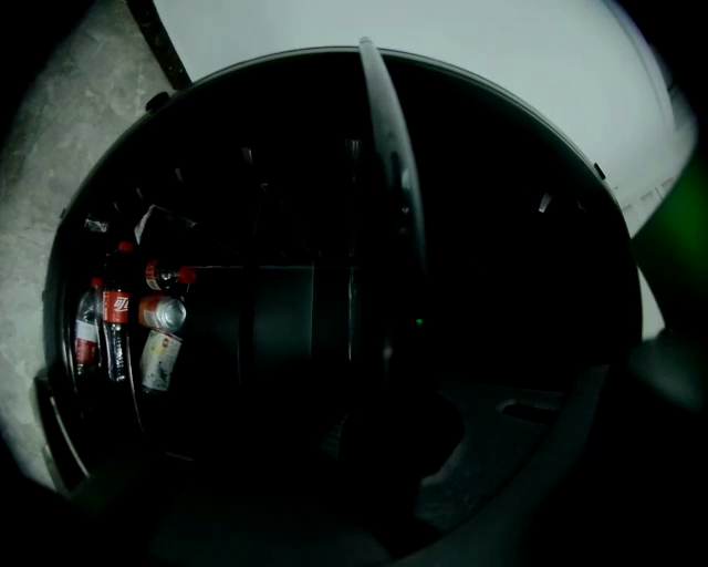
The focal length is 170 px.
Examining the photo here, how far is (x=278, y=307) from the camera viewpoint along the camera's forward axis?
0.295 meters

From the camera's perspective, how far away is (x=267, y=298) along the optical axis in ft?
0.975

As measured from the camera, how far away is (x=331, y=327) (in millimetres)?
295

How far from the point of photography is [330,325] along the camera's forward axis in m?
0.295

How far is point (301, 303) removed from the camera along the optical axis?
29.9cm

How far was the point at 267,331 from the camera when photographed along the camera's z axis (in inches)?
11.21

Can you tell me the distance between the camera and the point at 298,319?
0.964 feet

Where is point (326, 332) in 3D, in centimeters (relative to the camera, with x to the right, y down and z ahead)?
(-4.8, 9.4, 29.3)

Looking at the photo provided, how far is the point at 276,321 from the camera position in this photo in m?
0.290
